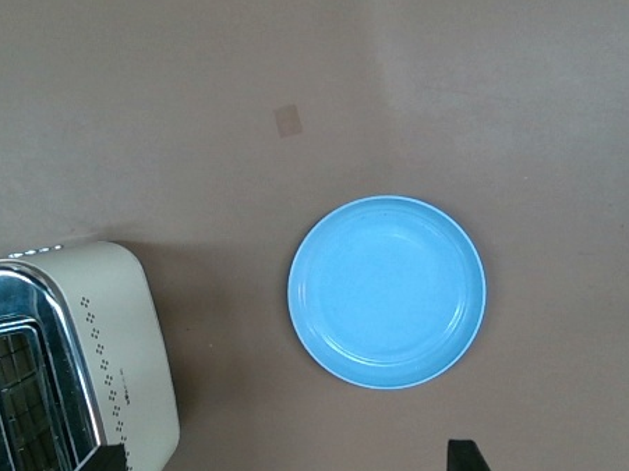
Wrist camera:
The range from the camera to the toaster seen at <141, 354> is 50.5 cm.
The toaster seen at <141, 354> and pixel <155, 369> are 3.2 cm apart.
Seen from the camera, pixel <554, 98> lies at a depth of 54.0 cm.
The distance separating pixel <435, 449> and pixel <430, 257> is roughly 21.2 cm.
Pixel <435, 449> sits 57.5 cm from the camera.
